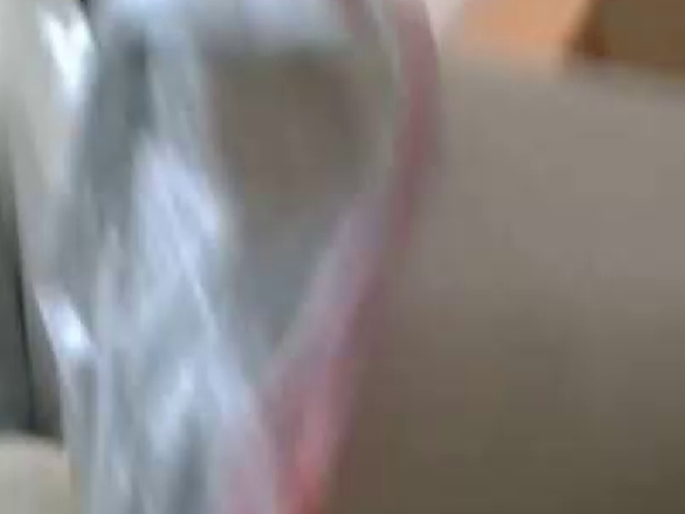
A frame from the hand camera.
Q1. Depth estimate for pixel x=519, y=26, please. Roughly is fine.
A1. It's roughly 527 mm from the lens.

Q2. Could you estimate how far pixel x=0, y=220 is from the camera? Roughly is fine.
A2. Its depth is about 841 mm.

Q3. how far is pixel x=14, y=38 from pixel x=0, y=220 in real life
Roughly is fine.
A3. Just about 136 mm.

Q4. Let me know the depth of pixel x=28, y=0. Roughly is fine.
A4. It's about 883 mm away.

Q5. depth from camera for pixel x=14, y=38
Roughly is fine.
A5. Approximately 869 mm.

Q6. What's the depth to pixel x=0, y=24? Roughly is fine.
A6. 863 mm from the camera.

